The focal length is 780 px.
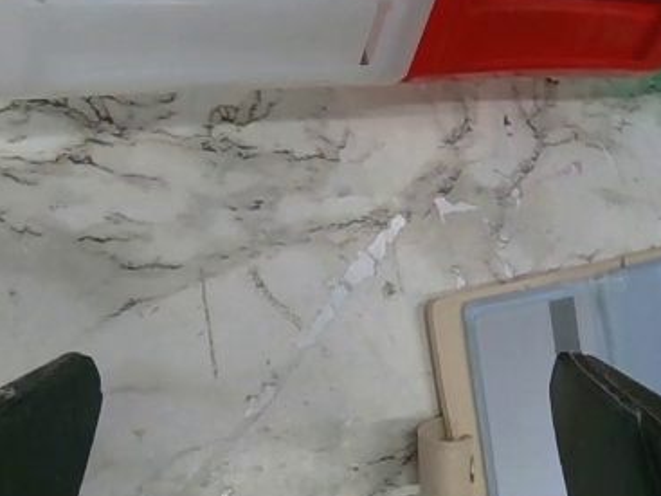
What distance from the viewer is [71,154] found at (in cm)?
22.0

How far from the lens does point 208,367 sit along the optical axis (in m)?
0.233

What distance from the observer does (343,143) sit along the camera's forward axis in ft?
0.859

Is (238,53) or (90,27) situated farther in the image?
(238,53)

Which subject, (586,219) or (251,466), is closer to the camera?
(251,466)

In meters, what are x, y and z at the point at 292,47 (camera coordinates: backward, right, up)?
(-0.214, -0.010, 0.054)

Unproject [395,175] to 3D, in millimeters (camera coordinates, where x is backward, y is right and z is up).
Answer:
(-271, 23, 25)

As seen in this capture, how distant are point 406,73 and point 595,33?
77 mm

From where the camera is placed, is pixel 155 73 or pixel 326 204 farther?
pixel 326 204

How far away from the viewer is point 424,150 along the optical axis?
27.7cm

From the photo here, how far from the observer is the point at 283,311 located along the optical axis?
24.6cm

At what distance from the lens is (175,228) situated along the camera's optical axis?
232 mm

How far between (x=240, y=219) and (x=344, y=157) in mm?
43

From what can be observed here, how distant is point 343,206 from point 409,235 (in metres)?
0.028

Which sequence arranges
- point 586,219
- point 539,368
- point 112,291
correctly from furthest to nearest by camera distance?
point 586,219 → point 539,368 → point 112,291

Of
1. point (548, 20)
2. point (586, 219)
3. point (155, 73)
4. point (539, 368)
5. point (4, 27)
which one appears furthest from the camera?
point (586, 219)

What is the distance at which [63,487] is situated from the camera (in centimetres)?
13.1

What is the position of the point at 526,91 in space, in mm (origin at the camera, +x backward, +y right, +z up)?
(-304, 77, 61)

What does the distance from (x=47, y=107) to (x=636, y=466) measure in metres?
0.179

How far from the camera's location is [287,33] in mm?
210

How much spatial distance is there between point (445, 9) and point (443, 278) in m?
0.095

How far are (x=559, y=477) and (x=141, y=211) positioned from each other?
178 millimetres

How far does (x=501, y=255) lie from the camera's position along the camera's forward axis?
0.290m
